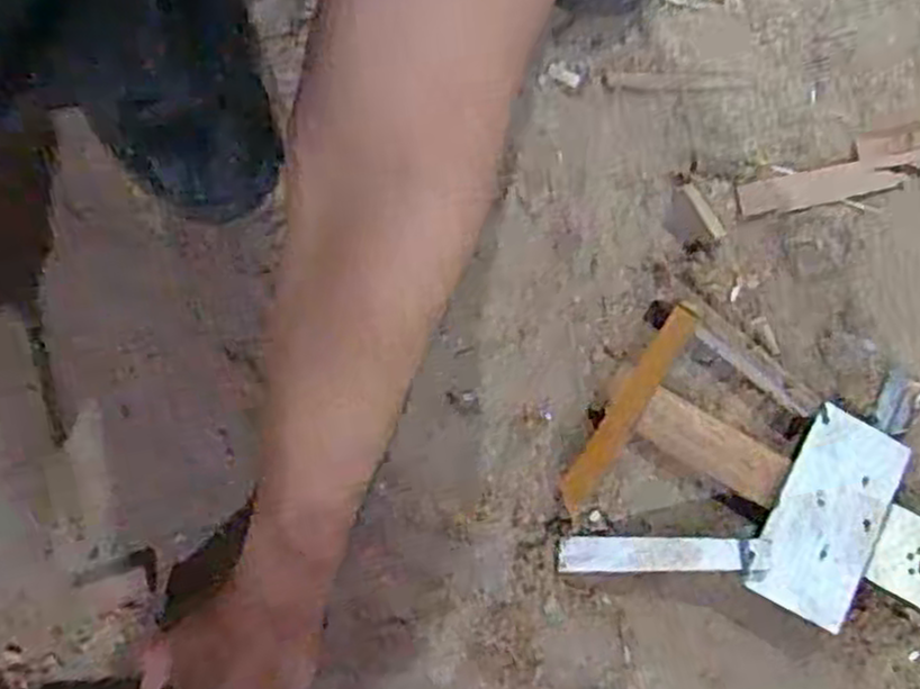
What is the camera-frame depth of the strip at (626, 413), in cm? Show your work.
Opposite edges: (689, 309), (561, 516)
Actual size parallel to the image plane ≈ 15.4 cm
Size in the image = √((689 − 561)² + (516 − 309)²) = 243 px
Focal length ≈ 850 px
Depth = focal length × actual size ÷ size in the image = 850 × 15.4 ÷ 243 = 53.9 cm
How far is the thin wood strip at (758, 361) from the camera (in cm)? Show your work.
Opposite edges: (681, 303), (817, 412)
Actual size parallel to the image plane ≈ 11.2 cm
Size in the image = √((817 − 681)² + (412 − 303)²) = 174 px
Depth = focal length × actual size ÷ size in the image = 850 × 11.2 ÷ 174 = 54.7 cm
